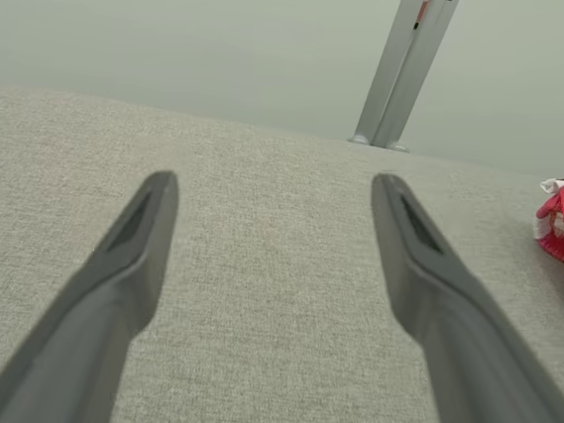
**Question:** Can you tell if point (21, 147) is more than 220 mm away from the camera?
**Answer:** yes

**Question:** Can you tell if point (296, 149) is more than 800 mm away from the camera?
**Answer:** no

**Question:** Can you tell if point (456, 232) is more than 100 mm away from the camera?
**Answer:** yes

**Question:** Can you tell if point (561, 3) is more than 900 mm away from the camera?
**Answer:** no

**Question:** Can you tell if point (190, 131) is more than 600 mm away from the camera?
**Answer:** no

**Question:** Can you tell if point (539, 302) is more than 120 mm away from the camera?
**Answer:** yes

